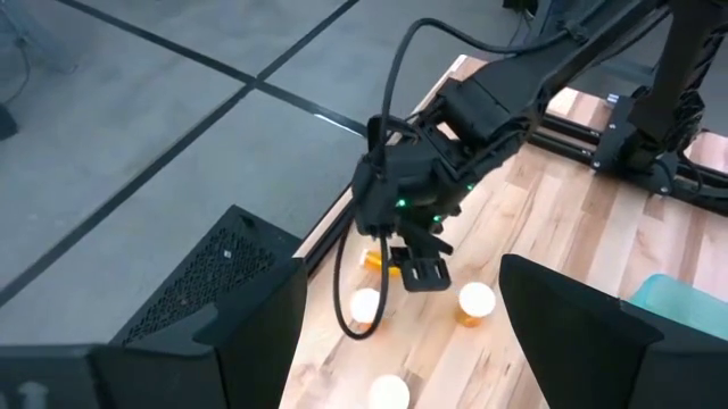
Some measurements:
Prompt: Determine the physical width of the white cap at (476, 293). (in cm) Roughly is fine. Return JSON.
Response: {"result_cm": 5}

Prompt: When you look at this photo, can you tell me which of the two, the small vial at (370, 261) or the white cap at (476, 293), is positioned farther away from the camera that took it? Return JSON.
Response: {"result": "small vial"}

